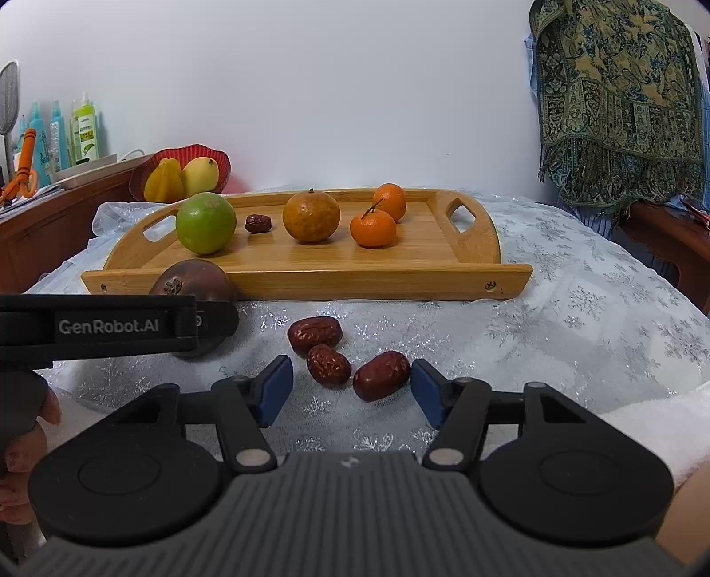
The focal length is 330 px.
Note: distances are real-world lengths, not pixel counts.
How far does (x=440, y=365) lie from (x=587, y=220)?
62.5 cm

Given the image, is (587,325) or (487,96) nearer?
(587,325)

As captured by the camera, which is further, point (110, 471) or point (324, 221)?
point (324, 221)

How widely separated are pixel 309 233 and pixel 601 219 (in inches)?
25.24

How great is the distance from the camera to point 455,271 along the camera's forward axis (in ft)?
0.695

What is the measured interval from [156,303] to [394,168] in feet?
2.262

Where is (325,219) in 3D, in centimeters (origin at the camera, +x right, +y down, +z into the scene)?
(-2.3, -5.7, 29.1)

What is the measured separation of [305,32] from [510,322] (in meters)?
0.719

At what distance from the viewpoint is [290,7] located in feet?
1.766

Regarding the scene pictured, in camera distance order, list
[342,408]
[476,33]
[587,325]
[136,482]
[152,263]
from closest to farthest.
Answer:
[136,482]
[342,408]
[587,325]
[152,263]
[476,33]

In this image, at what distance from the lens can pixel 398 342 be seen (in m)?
0.193

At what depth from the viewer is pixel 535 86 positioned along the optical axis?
0.570 meters

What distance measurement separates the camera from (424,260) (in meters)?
0.268

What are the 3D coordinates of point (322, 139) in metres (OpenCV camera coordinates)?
(-0.066, -0.324, 0.689)

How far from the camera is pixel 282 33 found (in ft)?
1.874

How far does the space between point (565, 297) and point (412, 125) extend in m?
0.570

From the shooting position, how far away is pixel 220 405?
0.257 feet

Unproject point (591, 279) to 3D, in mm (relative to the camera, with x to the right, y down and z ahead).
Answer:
(225, -4, 251)

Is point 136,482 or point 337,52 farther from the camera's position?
point 337,52

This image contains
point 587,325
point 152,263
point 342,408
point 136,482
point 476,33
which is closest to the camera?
point 136,482

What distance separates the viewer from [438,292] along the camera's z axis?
8.70 inches

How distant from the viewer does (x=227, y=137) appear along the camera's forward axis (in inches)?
27.10

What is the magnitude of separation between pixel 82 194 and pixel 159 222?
26.1 centimetres
